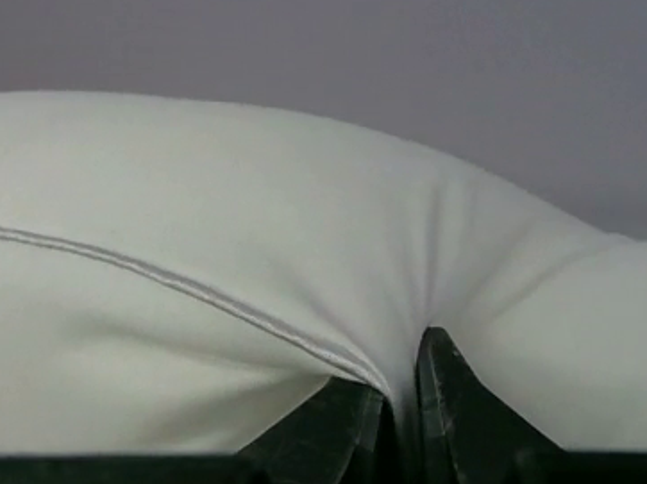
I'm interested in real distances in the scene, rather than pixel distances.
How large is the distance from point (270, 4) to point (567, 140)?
24.6 cm

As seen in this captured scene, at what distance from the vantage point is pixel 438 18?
1.519 ft

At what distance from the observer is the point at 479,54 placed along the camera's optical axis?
48.1cm

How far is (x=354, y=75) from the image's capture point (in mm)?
521

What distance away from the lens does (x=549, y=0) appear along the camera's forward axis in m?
0.43

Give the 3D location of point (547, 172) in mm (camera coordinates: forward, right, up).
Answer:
(570, 187, 58)

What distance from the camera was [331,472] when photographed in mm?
73

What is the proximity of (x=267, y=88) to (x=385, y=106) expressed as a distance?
9.1 centimetres

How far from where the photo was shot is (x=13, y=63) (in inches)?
22.72

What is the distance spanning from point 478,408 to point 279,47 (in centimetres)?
45.0

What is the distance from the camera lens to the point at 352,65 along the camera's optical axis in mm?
512

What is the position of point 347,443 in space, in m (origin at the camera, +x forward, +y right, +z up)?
(0.084, 0.003, -0.024)

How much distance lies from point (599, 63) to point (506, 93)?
0.07 meters

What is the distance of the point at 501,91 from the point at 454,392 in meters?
0.44

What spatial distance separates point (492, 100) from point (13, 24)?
14.07 inches

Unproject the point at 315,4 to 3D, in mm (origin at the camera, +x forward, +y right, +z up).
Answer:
(473, -4, 159)

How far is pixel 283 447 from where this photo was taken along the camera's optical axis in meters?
0.08

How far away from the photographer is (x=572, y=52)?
0.46m
